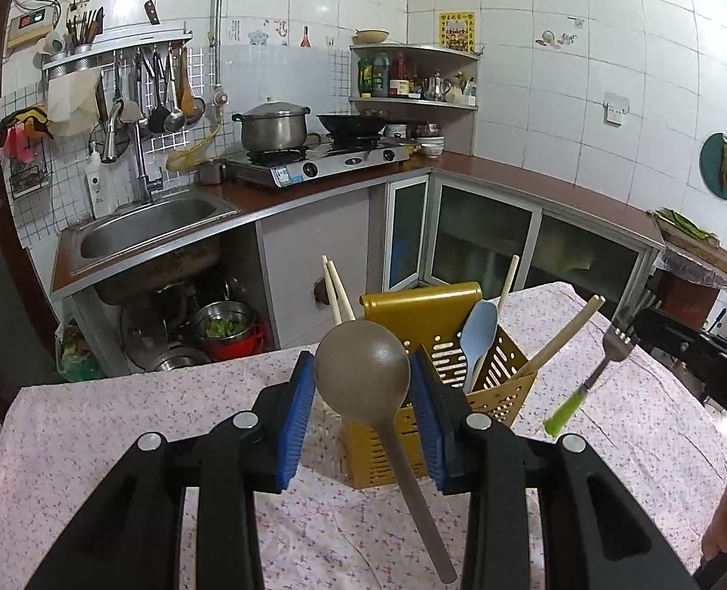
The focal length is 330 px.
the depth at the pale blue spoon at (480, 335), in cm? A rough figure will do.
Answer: It's about 28 cm away.
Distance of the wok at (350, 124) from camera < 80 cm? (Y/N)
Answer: N
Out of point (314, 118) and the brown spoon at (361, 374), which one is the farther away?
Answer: The farther one is point (314, 118).
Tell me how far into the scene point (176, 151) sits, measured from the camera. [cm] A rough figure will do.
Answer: Around 104 cm.
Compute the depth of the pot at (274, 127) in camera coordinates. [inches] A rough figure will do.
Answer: Its depth is about 39 in.
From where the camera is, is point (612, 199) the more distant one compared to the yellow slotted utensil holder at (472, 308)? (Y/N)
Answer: Y
